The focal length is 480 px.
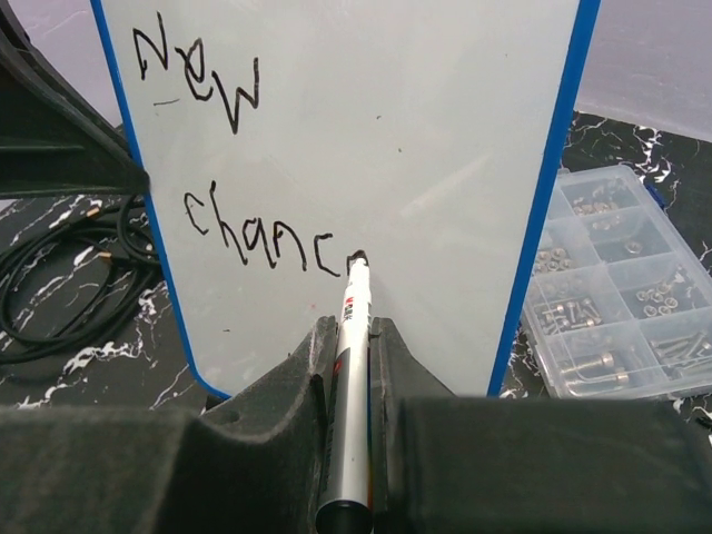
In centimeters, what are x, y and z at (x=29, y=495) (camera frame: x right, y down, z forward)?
(-2.1, 1.4, 3.1)

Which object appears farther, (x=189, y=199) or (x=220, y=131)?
(x=189, y=199)

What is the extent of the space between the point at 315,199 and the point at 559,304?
21.3cm

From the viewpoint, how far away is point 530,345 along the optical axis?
350mm

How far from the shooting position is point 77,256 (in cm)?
49.4

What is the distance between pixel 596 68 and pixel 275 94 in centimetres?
44.5

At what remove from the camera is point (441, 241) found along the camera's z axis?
0.202 metres

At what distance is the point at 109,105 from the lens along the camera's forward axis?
26.12 inches

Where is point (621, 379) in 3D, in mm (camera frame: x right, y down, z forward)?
(173, 74, 305)

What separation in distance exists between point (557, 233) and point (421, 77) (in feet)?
0.832

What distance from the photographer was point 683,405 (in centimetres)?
32.2

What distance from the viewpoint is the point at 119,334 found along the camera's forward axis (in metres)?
0.427

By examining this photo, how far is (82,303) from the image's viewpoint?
455 mm

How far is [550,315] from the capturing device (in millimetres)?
338

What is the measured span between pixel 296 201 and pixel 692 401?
12.04 inches

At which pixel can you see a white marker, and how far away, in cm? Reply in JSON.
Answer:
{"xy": [353, 356], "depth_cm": 12.8}

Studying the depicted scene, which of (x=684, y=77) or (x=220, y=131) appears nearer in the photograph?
(x=220, y=131)

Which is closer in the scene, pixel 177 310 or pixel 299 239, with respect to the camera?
pixel 299 239
